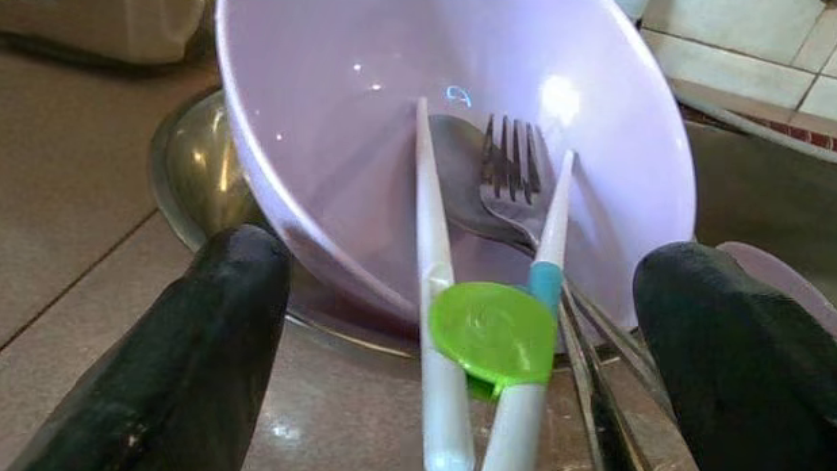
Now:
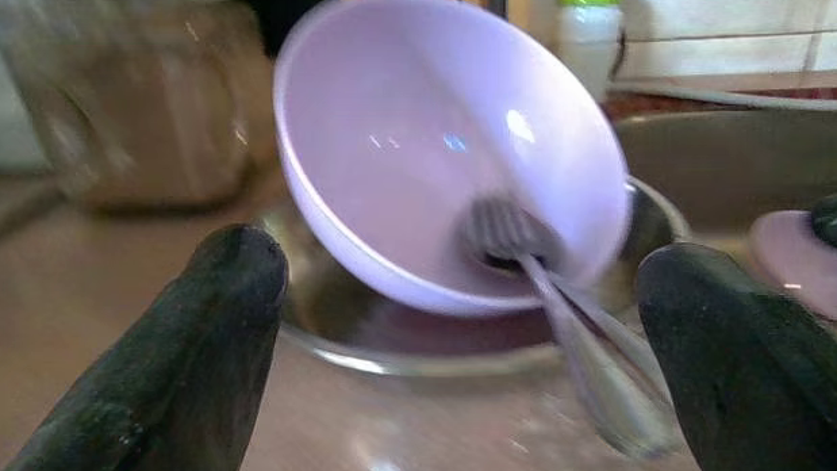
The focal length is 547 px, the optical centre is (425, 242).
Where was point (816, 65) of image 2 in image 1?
[808, 107]
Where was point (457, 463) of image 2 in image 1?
[380, 454]
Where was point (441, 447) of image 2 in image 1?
[365, 430]
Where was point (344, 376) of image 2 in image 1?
hidden
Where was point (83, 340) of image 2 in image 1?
out of view
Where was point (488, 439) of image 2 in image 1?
hidden
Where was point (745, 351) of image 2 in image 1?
on the gripper
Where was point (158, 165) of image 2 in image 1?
[90, 2]
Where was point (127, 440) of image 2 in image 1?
on the gripper
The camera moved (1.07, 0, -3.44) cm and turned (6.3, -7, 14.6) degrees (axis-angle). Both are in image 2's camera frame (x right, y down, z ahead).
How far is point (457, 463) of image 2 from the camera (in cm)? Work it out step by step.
Same point in image 1: (380, 454)
Lens distortion: small
With the camera's turn undone = (380, 454) rotated by (-6.3, 7, -14.6) degrees = (512, 523)
Disparity in y = 523 − 463 = 60 px
Pixels from centre = 523 − 242 = 281 px
Depth = (focal length × move down − pixels from centre × move ahead) ÷ disparity = (547 × 0 − 281 × (-3.44)) ÷ 60 = (0 − (-966.64)) ÷ 60 = 966.64 ÷ 60 = 16.1 cm
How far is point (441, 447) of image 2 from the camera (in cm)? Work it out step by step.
Same point in image 1: (365, 430)
Lens distortion: small
With the camera's turn undone = (365, 430) rotated by (-6.3, 7, -14.6) degrees = (490, 500)
Disparity in y = 500 − 447 = 53 px
Pixels from centre = 500 − 242 = 258 px
Depth = (focal length × move down − pixels from centre × move ahead) ÷ disparity = (547 × 0 − 258 × (-3.44)) ÷ 53 = (0 − (-887.52)) ÷ 53 = 887.52 ÷ 53 = 16.7 cm
